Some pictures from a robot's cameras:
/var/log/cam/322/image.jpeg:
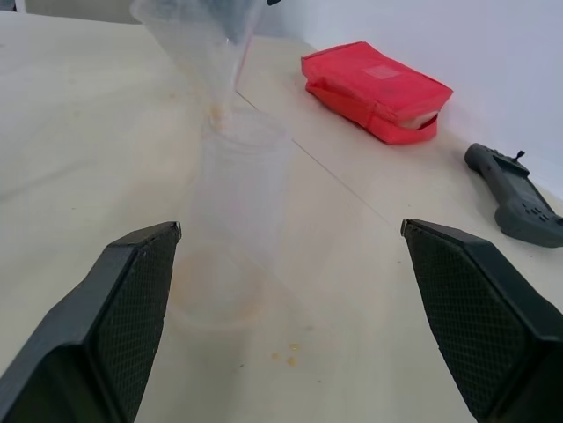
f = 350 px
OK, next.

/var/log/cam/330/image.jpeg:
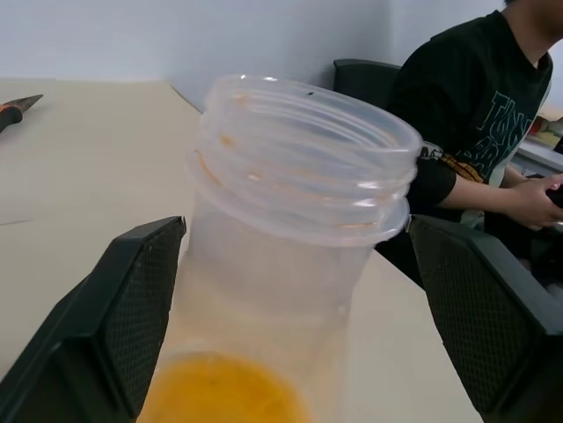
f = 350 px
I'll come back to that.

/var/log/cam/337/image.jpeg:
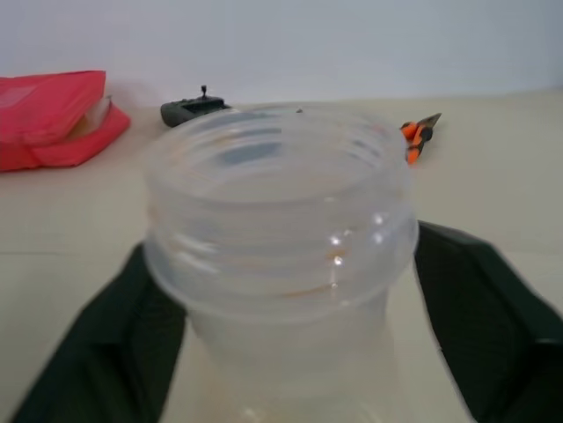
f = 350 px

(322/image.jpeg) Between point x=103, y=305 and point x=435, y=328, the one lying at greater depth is point x=435, y=328.
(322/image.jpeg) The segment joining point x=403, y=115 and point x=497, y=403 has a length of 550 millimeters.
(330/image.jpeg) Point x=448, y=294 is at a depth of 79 millimeters.
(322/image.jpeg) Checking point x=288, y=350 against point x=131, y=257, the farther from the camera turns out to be point x=288, y=350.
